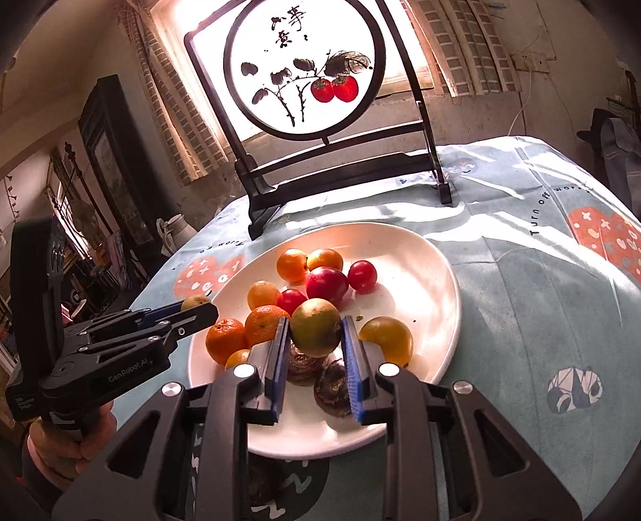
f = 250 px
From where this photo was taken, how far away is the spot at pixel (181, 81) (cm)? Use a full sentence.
The spot at pixel (181, 81) is at a depth of 80.5 cm.
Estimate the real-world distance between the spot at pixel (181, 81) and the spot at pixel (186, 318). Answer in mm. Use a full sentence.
The Euclidean distance from the spot at pixel (181, 81) to the spot at pixel (186, 318) measures 1237 mm.
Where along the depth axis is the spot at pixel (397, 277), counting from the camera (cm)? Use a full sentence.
From the viewpoint of this photo, the spot at pixel (397, 277) is 23.2 cm away.
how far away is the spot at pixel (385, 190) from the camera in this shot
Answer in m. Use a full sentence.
The z-distance from the camera to the spot at pixel (385, 190) is 0.412 m.
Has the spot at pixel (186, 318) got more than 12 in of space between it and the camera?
Nope
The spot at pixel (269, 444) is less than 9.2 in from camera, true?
Yep
